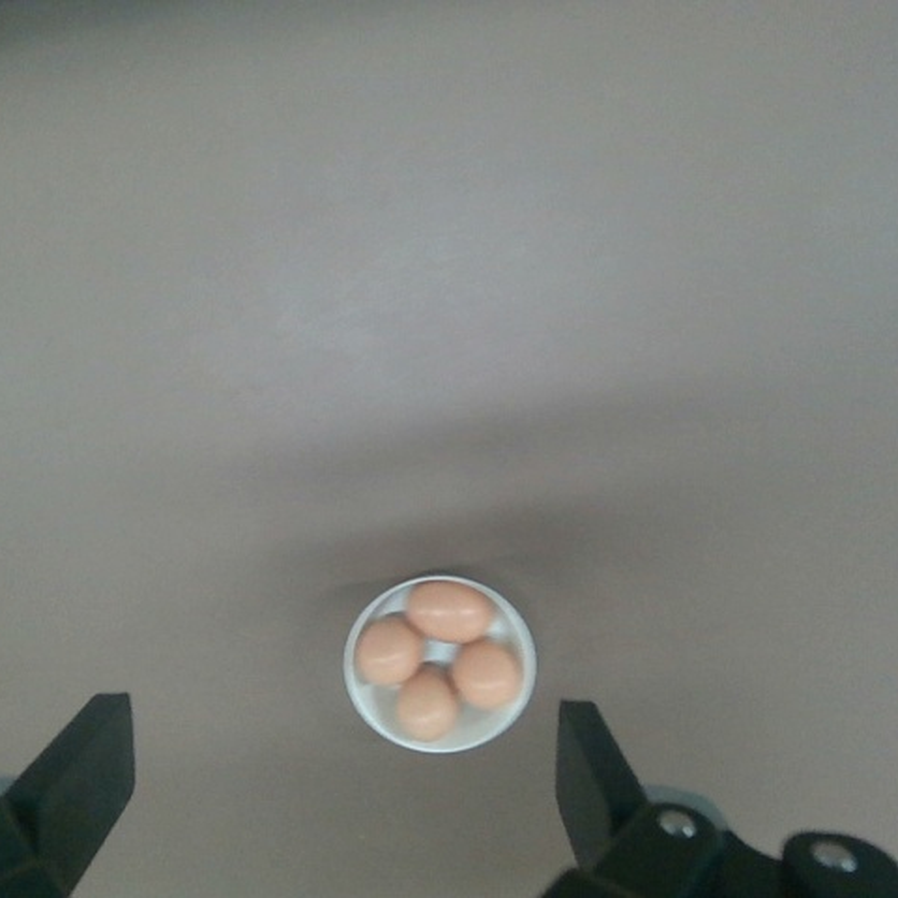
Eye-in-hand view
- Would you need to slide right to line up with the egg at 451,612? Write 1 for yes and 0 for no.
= 1
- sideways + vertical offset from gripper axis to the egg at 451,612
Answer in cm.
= 4.7 to the right; 7.7 down
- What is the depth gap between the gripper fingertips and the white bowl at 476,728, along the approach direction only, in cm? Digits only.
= 29.8
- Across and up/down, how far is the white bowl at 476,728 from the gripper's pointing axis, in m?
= 0.064 to the right; 0.159 down
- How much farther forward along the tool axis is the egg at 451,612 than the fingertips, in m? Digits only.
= 0.292
